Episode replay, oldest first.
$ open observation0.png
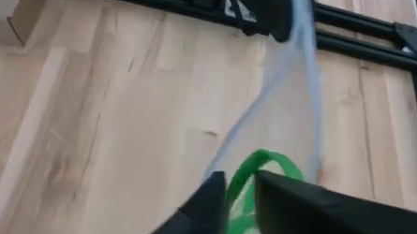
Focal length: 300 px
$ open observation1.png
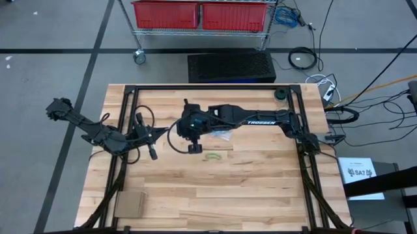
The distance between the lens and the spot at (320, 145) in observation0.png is 41 cm.
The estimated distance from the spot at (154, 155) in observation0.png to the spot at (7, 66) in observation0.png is 20 cm.
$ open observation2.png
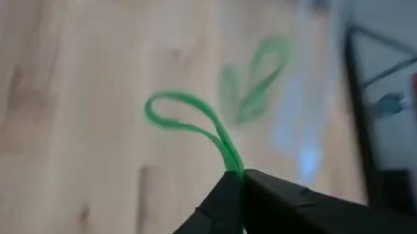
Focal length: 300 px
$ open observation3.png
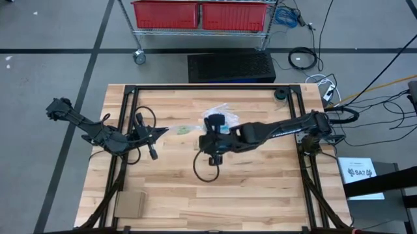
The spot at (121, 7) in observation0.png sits 43 cm from the camera.
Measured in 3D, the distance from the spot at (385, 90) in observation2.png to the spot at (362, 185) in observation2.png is 153 cm.
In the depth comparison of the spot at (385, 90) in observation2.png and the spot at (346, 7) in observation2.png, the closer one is the spot at (346, 7) in observation2.png.
